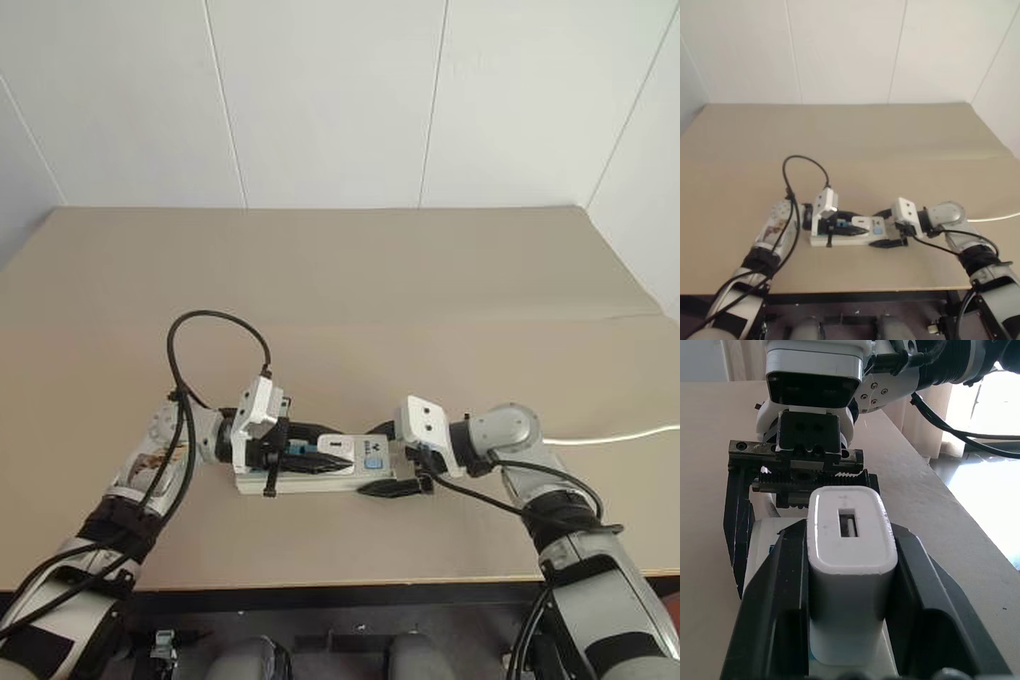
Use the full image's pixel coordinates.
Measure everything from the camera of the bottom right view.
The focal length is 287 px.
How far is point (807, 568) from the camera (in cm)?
6.8
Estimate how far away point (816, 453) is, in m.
0.15
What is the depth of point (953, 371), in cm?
23.4
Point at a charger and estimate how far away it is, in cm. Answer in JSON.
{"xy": [846, 572], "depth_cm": 6.7}
